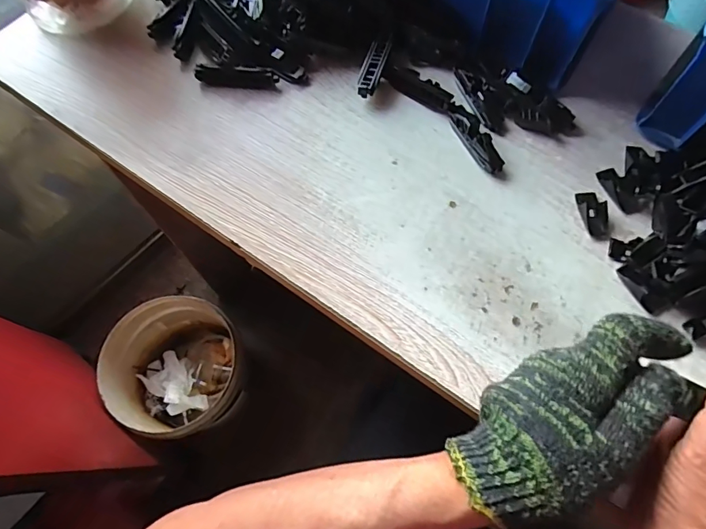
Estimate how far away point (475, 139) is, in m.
0.401
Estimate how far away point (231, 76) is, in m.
0.438
